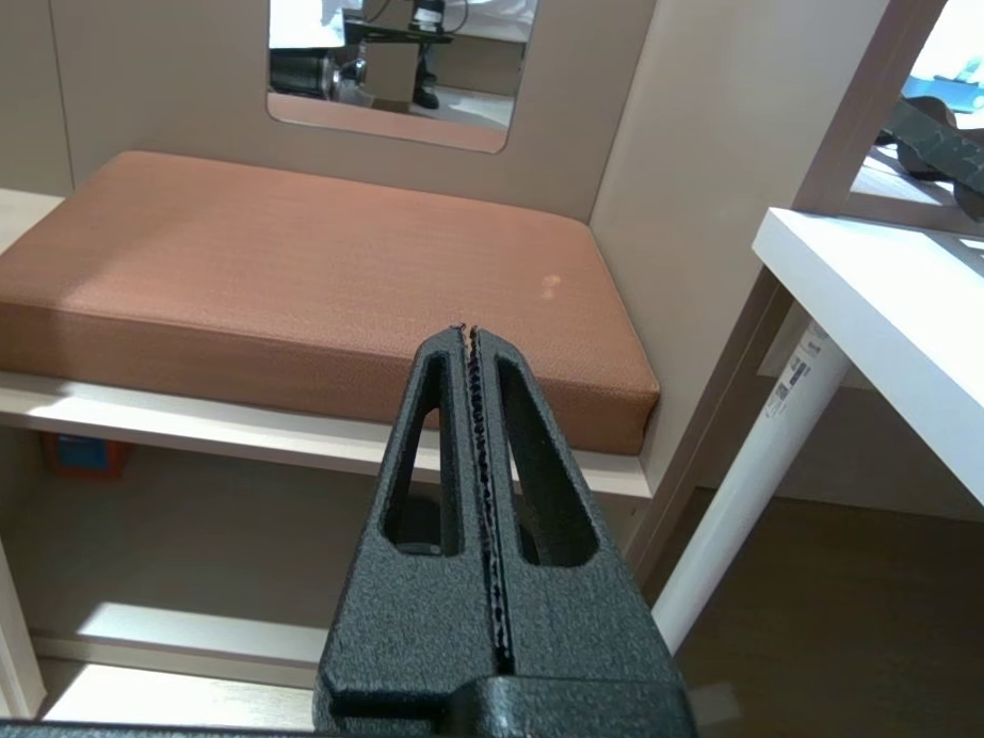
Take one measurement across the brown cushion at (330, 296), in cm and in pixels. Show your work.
Physical size ≈ 66.7 cm
Opposite edges: (5, 251), (638, 340)
Size in pixels = √((638 − 5)² + (340 − 251)²) = 639 px
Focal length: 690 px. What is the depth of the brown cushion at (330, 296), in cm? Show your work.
Distance from the camera = focal length × physical size ÷ size in pixels = 690 × 66.7 ÷ 639 = 72.0 cm
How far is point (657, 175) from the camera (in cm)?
78.0
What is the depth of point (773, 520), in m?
1.231
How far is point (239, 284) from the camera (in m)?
0.713
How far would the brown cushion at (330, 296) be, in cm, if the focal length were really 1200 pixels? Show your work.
Distance from the camera = focal length × physical size ÷ size in pixels = 1200 × 66.7 ÷ 639 = 125.3 cm
